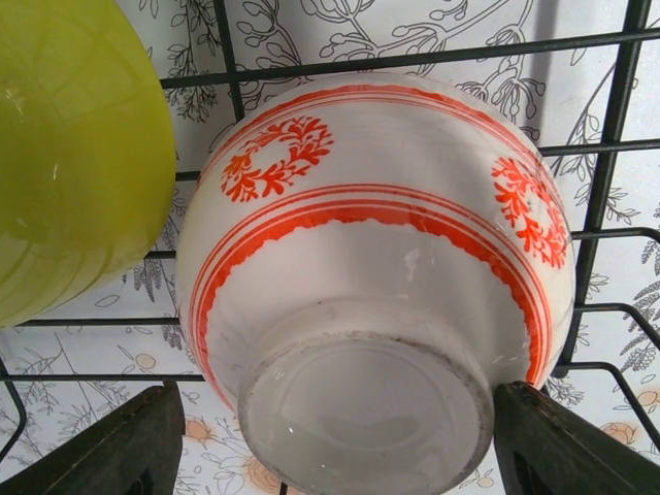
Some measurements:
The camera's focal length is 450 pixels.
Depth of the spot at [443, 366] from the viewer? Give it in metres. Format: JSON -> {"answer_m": 0.076}
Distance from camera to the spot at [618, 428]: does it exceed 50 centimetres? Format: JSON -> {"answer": false}
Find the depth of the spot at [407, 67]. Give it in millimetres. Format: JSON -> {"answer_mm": 132}
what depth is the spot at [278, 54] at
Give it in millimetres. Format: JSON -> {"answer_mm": 133}
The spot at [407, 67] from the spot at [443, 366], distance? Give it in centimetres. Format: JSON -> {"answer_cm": 9.2}
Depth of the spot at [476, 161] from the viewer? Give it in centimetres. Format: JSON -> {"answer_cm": 8.9}
